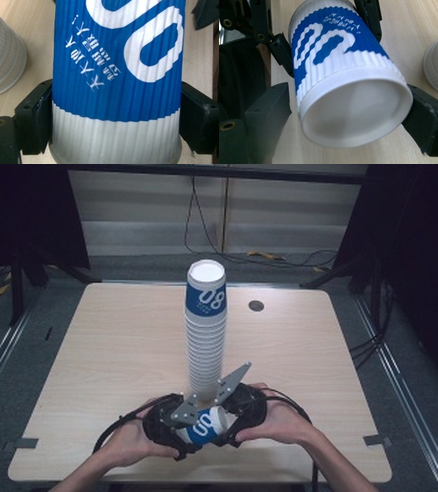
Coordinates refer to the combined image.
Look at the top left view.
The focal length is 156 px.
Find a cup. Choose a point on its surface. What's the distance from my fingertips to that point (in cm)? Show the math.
Where the fingertips would meet: pixel (109, 88), depth: about 11.4 cm
Cup: pixel (117, 64), depth: about 4.8 cm
Forward = object depth - fingertip depth = 4.8 - 11.4 = -6.6 cm
Right of the fingertips: about -0.3 cm
Down from the fingertips: about -1.2 cm
Total distance = sqrt(forward^2 + right^2 + down^2) = sqrt((-6.6)^2 + (-0.3)^2 + (-1.2)^2) = 6.7 cm
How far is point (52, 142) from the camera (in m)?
0.071
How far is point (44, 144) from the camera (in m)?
0.069
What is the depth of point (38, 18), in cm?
17.8
